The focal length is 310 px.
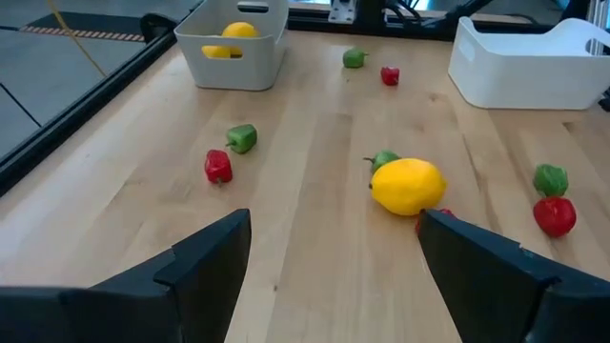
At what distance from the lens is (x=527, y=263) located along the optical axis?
66mm

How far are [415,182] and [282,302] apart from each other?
0.153m

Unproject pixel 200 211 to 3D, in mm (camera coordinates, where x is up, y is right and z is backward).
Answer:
(-36, -105, -304)

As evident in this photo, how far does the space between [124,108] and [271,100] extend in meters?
0.207

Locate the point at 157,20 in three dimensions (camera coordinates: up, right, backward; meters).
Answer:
(0.302, -0.293, -0.598)

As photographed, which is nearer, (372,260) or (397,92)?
(372,260)

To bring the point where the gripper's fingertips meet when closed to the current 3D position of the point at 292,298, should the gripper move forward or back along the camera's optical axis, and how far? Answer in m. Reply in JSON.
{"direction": "forward", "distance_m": 0.136}

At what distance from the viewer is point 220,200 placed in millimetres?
315

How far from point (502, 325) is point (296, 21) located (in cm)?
67.1

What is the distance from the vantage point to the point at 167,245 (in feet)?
0.910

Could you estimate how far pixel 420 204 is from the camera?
0.925 ft

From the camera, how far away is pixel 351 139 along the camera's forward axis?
1.275 feet

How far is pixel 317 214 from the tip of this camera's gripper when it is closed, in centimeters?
19.6

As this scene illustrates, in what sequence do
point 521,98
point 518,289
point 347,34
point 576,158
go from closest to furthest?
point 518,289 → point 576,158 → point 521,98 → point 347,34

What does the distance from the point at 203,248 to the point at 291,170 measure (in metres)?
0.274

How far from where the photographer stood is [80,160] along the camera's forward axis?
354 mm

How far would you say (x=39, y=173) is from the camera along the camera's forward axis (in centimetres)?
33.8

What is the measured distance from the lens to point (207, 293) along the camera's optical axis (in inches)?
2.87

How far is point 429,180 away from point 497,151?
16.2 cm

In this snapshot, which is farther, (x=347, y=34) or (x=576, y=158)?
(x=347, y=34)

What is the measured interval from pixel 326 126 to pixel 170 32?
0.396 metres

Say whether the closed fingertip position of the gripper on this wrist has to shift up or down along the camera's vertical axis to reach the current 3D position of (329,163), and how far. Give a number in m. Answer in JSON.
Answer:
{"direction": "up", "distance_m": 0.033}

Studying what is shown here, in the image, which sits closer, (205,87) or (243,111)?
(243,111)

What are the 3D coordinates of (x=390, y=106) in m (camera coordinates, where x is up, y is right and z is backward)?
(0.099, 0.119, -0.443)

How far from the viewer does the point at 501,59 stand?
0.383m

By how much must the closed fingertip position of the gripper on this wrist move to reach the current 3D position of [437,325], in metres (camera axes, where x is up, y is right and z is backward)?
(-0.095, 0.089, -0.123)

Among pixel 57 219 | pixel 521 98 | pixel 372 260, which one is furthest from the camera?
pixel 521 98
